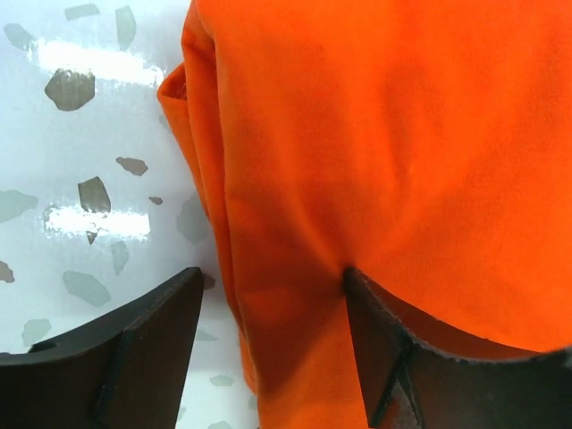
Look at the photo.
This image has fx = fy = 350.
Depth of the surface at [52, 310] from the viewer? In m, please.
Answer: Approximately 0.144m
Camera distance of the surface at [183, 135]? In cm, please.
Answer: Approximately 12.2cm
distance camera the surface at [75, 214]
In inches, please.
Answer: Approximately 5.3in
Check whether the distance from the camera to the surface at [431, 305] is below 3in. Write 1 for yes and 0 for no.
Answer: 0
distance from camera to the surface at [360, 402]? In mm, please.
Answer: Approximately 147mm
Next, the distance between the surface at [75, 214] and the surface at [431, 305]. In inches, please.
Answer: Approximately 5.8in
